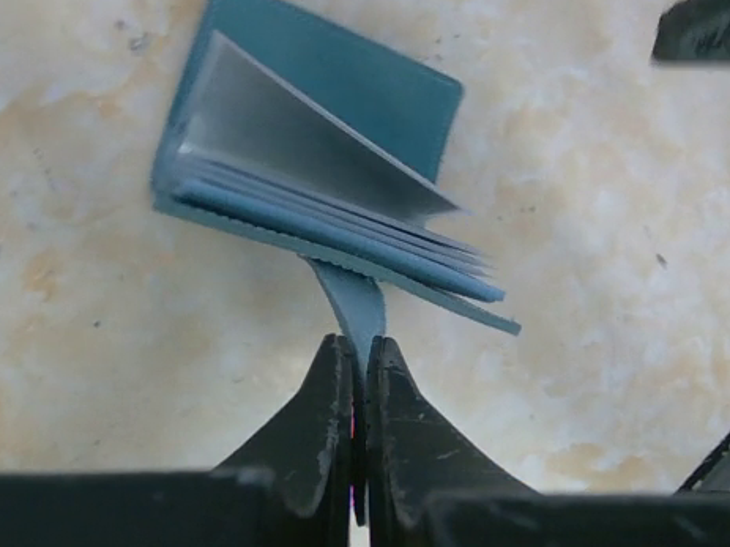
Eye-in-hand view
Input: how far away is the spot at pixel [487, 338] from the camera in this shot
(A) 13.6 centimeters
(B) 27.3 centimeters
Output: B
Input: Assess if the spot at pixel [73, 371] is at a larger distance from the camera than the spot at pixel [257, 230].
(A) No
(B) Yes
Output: B
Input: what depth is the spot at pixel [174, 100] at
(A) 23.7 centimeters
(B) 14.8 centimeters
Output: A
